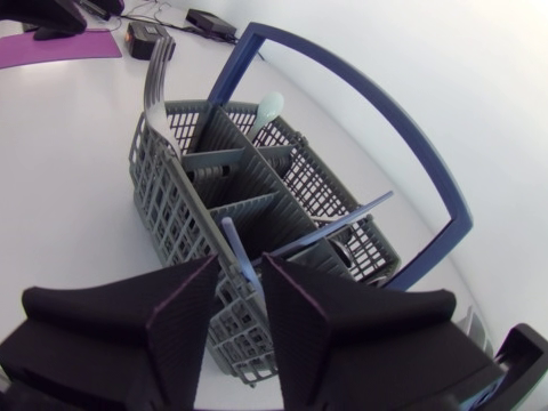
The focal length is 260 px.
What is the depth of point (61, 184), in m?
0.240
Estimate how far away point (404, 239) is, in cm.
45.9
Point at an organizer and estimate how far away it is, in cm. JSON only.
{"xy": [259, 182], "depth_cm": 21.8}
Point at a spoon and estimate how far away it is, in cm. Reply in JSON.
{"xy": [272, 102], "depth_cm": 27.0}
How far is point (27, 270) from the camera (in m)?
0.168
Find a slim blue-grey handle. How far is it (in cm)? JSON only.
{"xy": [259, 32], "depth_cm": 17.8}
